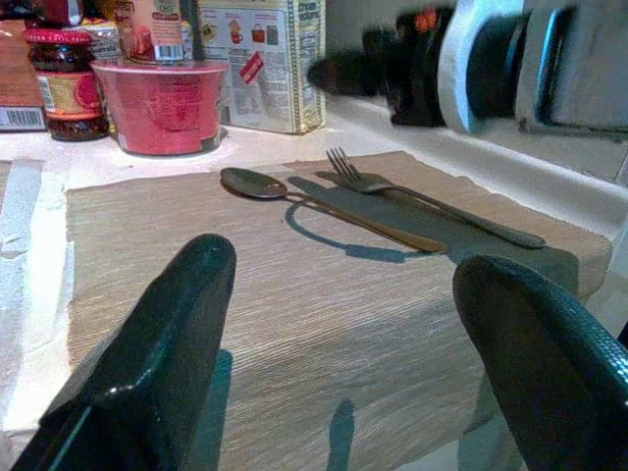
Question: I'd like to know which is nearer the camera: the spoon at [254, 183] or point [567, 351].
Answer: point [567, 351]

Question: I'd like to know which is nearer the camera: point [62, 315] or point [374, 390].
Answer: point [62, 315]

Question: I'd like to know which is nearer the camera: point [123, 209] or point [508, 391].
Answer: point [508, 391]

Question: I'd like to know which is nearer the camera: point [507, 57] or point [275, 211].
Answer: point [507, 57]

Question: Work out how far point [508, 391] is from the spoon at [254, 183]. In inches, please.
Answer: 10.6

